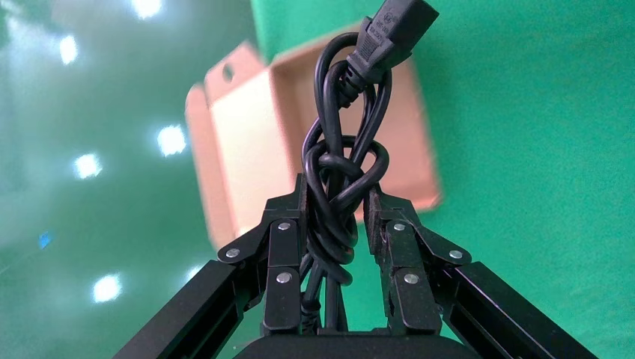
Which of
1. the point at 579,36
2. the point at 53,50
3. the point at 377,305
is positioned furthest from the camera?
the point at 53,50

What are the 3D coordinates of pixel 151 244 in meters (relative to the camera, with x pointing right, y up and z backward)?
(-0.341, -0.125, -0.664)

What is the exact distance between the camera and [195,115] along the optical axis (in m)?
0.58

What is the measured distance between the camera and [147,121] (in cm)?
63.3

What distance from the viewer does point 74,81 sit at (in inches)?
27.92

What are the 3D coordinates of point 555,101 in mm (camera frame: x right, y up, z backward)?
(267, 92, -362)

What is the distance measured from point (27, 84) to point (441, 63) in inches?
37.11

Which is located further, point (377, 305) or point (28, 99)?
point (28, 99)

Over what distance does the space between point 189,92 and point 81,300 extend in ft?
1.97

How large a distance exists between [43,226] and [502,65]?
1046mm

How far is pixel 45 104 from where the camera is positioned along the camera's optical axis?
0.76 meters

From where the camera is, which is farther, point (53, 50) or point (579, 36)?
point (53, 50)

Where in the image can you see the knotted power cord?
(340, 172)

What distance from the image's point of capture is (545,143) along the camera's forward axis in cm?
37.0

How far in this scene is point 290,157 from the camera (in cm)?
47.4

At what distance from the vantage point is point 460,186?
0.41 metres

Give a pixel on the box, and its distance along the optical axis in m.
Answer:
(248, 134), 0.537 m

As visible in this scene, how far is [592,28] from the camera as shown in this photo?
1.126 feet

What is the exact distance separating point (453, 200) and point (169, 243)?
527 mm
